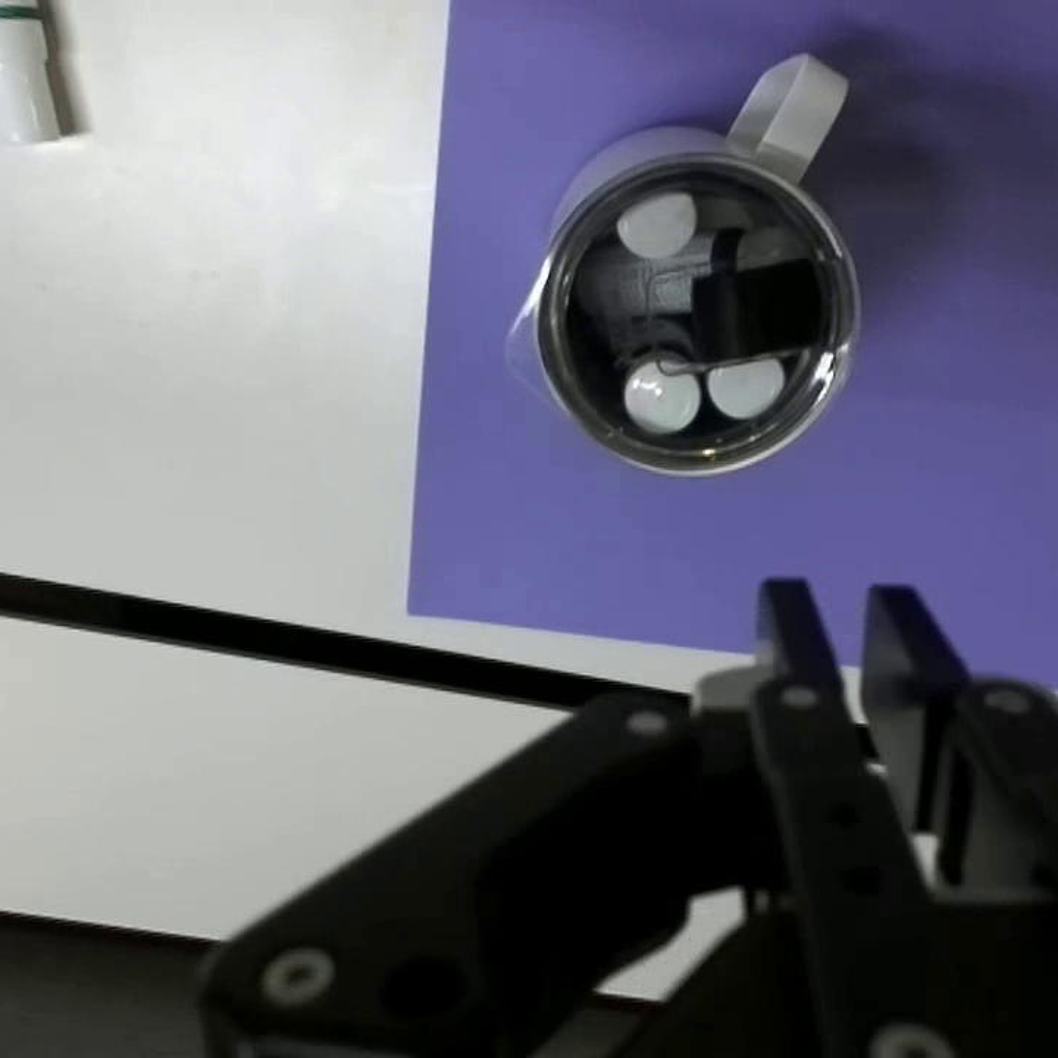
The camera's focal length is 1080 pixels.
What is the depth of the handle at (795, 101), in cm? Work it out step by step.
Physical size ≈ 2.9 cm
Endpoints: (761, 161), (819, 62)
Size in the image = sqrt((819 - 761)^2 + (161 - 62)^2) = 115 px
Distance = focal length * physical size / size in the image = 1080 * 2.9 / 115 = 27.2 cm
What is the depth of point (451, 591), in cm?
42.4
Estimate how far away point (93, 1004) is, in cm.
48.7
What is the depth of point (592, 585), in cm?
42.5
